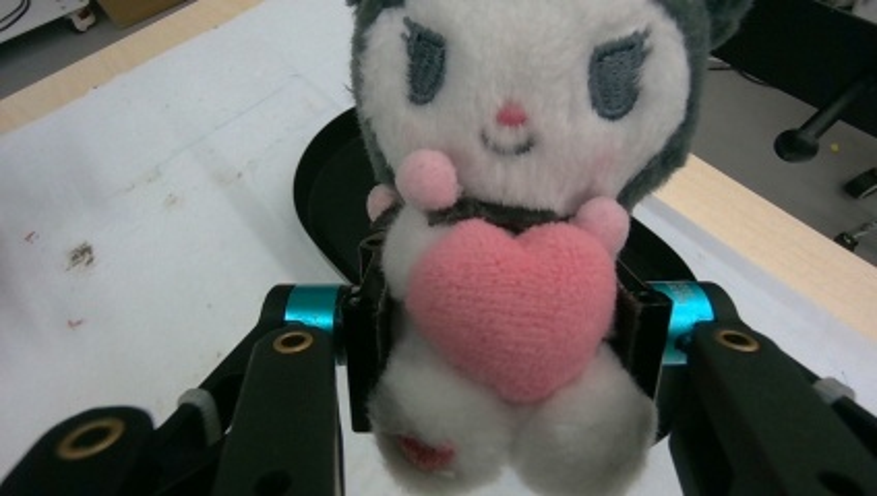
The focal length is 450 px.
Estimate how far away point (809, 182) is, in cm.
110.7
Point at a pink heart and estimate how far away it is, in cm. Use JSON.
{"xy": [509, 302], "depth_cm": 6.4}
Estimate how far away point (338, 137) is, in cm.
34.9
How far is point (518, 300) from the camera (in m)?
0.064
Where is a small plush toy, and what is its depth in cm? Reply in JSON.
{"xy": [524, 96], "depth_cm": 6.5}
